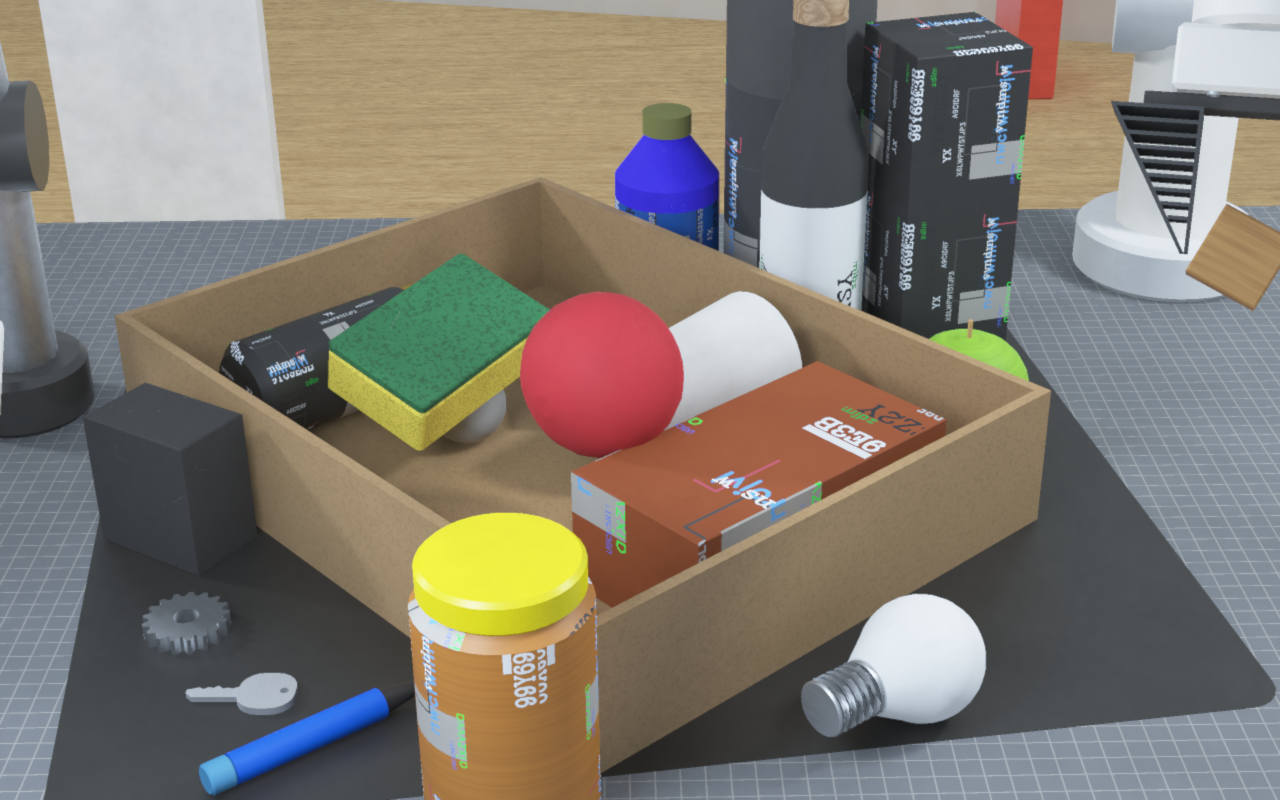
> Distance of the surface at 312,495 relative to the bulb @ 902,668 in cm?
30.2 centimetres
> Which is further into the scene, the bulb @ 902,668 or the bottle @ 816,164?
The bottle
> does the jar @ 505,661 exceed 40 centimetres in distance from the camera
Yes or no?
Yes
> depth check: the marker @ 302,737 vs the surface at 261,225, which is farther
The surface at 261,225
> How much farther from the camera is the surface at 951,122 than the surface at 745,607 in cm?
21.0 centimetres
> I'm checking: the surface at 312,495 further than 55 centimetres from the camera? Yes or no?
Yes
